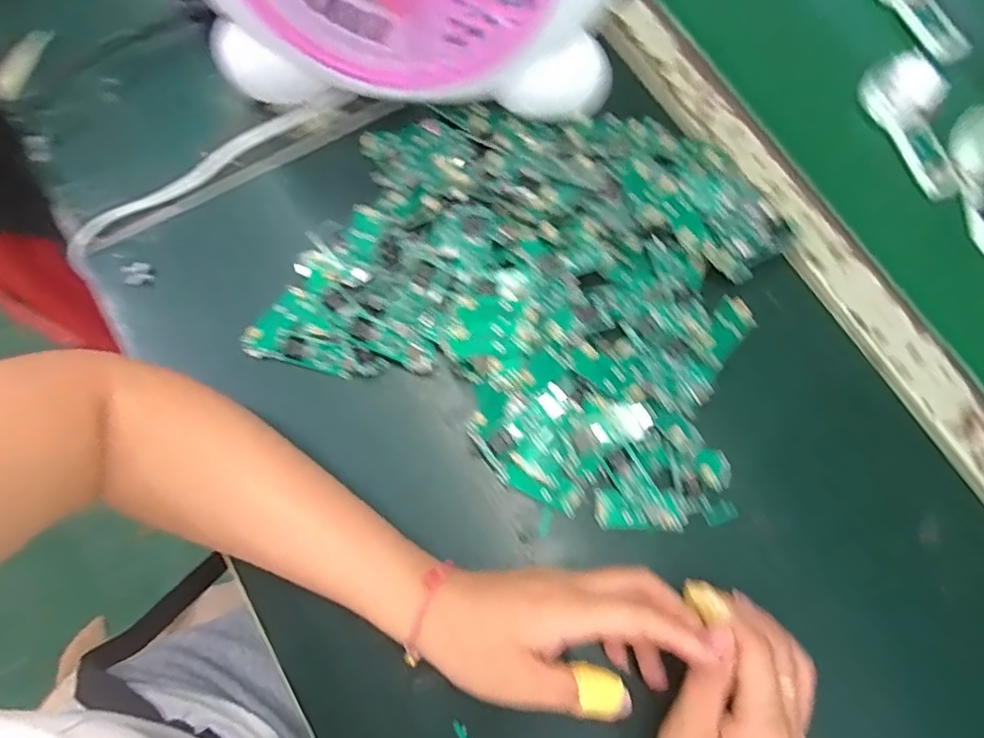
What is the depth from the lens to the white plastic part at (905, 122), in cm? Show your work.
Opposite edges: (868, 70), (958, 193)
Real span parallel to the image plane ~ 10.6 cm
Apparent span = sqrt((958 - 868)**2 + (193 - 70)**2) = 152 px
Focal length ~ 610 px
Depth = focal length * real span / apparent span = 610 * 10.6 / 152 = 42.5 cm
